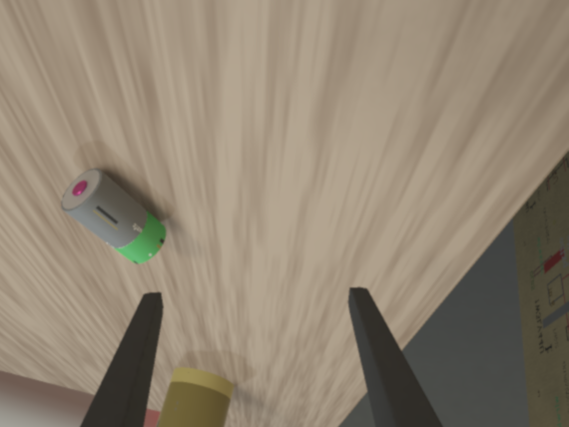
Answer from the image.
how far is the battery in front of gripper along the direction its pointing
(Unit: cm)
=> 11.1 cm
The spot at (69,98) vs the spot at (438,144), closer to tool tip?
=> the spot at (438,144)
Before grasping the battery, should you move the gripper right? True or false?
=> false
Robot, how far forward along the approach axis is the spot at (312,279) from your fingertips, in cm?
=> 13.4 cm
Is the spot at (312,279) positioned to the left or right of the gripper in this frame?
=> right
